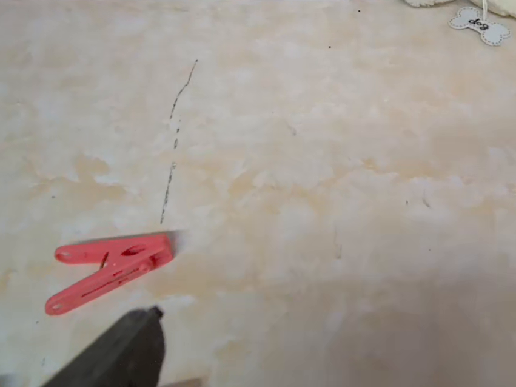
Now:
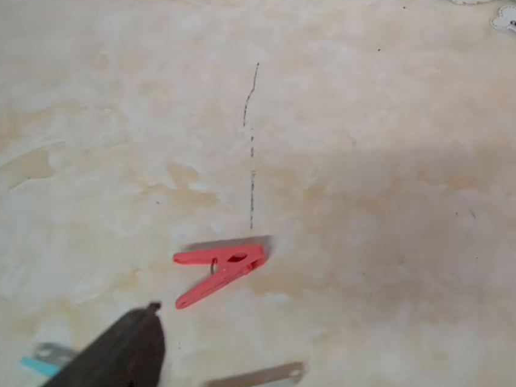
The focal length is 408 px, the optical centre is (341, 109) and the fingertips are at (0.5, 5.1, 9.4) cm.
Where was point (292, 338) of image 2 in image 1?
[192, 348]
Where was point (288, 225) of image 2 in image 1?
[206, 218]
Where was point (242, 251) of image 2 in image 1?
[138, 243]
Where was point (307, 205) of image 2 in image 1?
[232, 197]
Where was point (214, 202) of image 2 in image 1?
[121, 195]
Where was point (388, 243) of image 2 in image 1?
[325, 235]
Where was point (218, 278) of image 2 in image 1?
[107, 277]
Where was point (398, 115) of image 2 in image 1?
[345, 106]
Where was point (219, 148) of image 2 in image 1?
[138, 140]
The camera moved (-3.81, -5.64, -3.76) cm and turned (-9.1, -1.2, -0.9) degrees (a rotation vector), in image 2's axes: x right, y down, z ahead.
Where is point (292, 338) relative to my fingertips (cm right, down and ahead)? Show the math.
Match in image 1: (192, 348)
Lens distortion: small
Without the rotation = (192, 348) rotated by (9.1, 1.2, 0.9) degrees = (209, 264)
Disparity in x = 209 − 292 = -83 px
Pixels from centre = 209 − 341 = -132 px
Depth = (focal length × move right − pixels from centre × move ahead) / disparity = (408 × (-3.81) − (-132) × (-3.76)) / (-83) = (-1554.48 − 496.32) / (-83) = -2050.8 / (-83) = 24.7 cm
Right of the camera ≈ -3.0 cm
Down from the camera ≈ 12.9 cm
Offset = (right, down, depth) − fingertips = (-3.0, 12.9, 24.7) − (0.5, 5.1, 9.4) = (-3.5, 7.8, 15.3) cm
Is that point where the fingertips would close? no
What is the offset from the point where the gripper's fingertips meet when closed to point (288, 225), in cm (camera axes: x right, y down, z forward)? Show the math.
Match in image 1: (206, 218)
Lens distortion: small
Without the rotation = (206, 218) rotated by (9.1, 1.2, 0.9) degrees = (218, 148)
Disparity in y = 148 − 225 = -77 px
Pixels from centre = 148 − 109 = 39 px
Depth = (focal length × move down − pixels from centre × move ahead) / disparity = (408 × (-5.64) − 39 × (-3.76)) / (-77) = (-2301.12 − (-146.64)) / (-77) = -2154.48 / (-77) = 28.0 cm
Right of the camera ≈ -3.7 cm
Down from the camera ≈ 7.4 cm
Offset = (right, down, depth) − fingertips = (-3.7, 7.4, 28.0) − (0.5, 5.1, 9.4) = (-4.2, 2.3, 18.6) cm
Is that point where the fingertips would close? no
